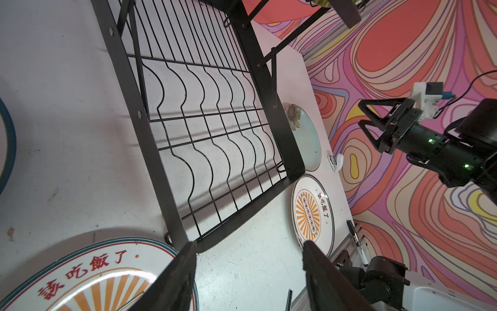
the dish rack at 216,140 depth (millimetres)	301
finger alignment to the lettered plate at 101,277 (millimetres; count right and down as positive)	[-147, +93]
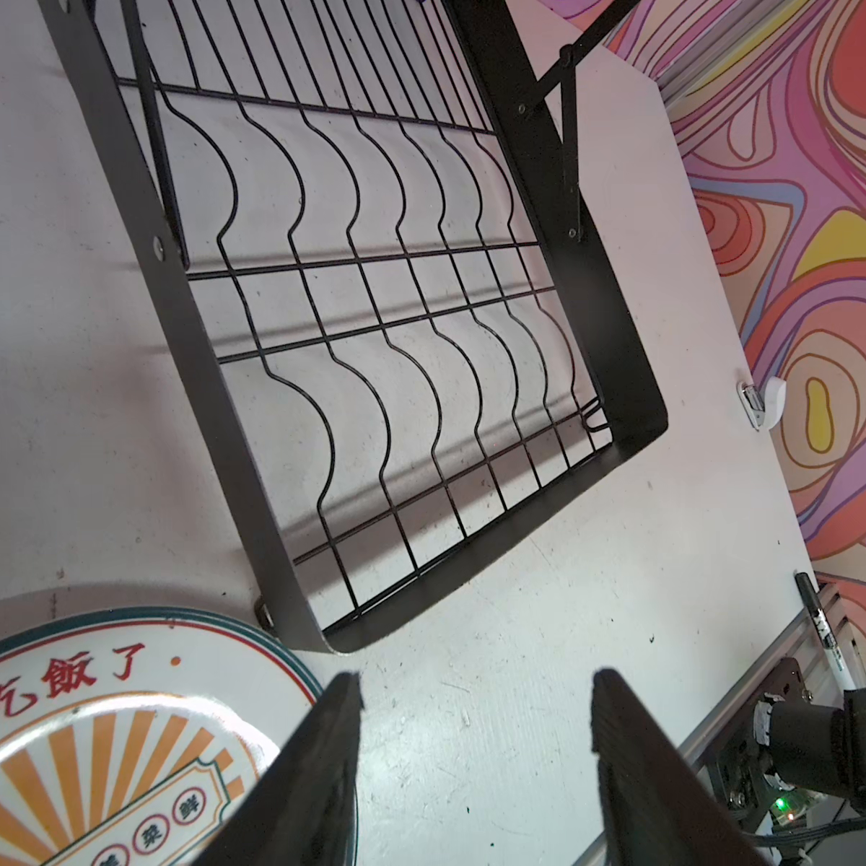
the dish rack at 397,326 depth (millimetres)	285
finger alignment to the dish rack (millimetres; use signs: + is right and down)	[-44, -9]
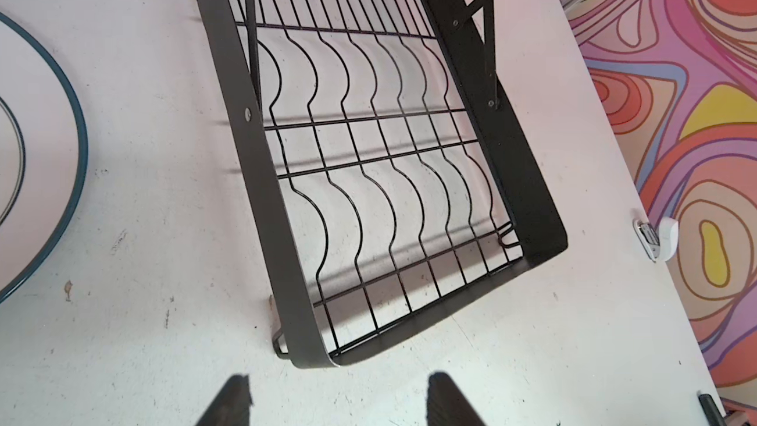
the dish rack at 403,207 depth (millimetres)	351
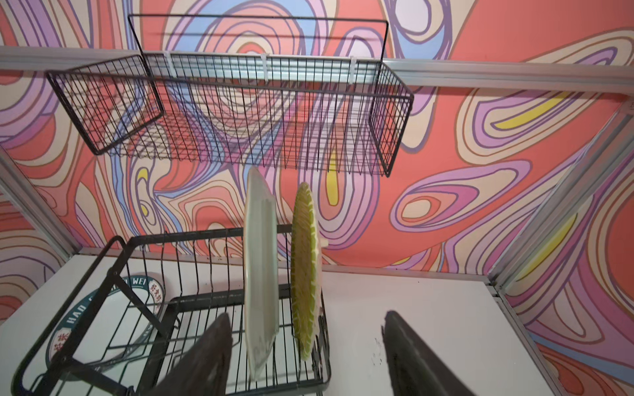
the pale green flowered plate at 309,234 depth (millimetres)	196
